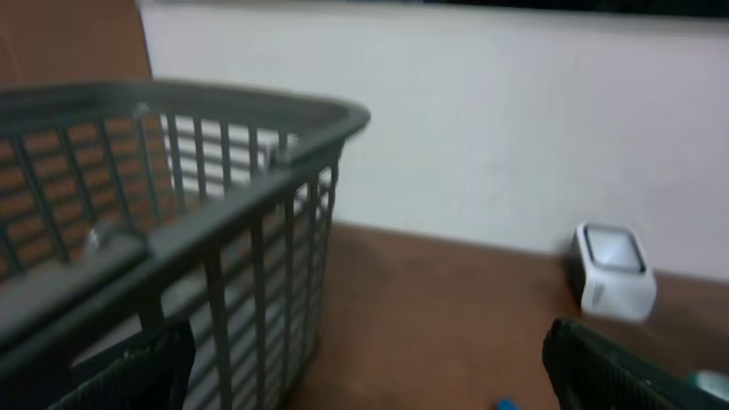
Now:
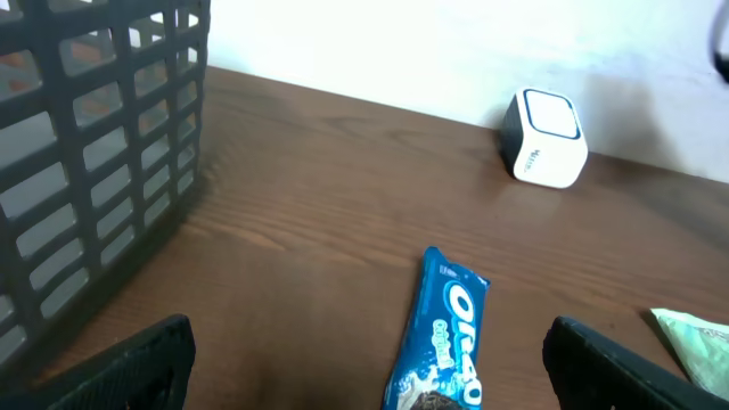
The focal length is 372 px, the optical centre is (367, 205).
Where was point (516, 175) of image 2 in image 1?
[585, 310]
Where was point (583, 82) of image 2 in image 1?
[644, 211]
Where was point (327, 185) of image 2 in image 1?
[411, 331]
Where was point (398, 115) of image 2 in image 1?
[468, 250]
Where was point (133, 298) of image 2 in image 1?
out of view
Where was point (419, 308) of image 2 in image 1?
out of view
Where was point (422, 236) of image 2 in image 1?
[496, 382]
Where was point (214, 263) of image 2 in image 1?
out of view
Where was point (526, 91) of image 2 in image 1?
[586, 227]
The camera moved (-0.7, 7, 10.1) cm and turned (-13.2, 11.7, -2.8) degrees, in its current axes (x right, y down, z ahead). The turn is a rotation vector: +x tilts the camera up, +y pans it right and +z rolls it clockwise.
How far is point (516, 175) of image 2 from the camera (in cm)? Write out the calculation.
In image 1: (585, 310)
Lens distortion: small
With the camera's turn undone = (585, 310) rotated by (13.2, -11.7, 2.8) degrees = (484, 224)
Shift in y = 224 - 175 = 49 px
Pixels from centre = 224 - 205 = 19 px
Depth = (focal length * move down - pixels from centre * move ahead) / shift = (372 * 7 - 19 * 10.1) / 49 = (2604 - 191.9) / 49 = 2412.1 / 49 = 49.2 cm
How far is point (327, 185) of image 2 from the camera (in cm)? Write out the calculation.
In image 1: (411, 331)
Lens distortion: small
With the camera's turn undone = (411, 331) rotated by (13.2, -11.7, 2.8) degrees = (330, 241)
Shift in y = 241 - 185 = 56 px
Pixels from centre = 241 - 205 = 36 px
Depth = (focal length * move down - pixels from centre * move ahead) / shift = (372 * 7 - 36 * 10.1) / 56 = (2604 - 363.6) / 56 = 2240.4 / 56 = 40.0 cm
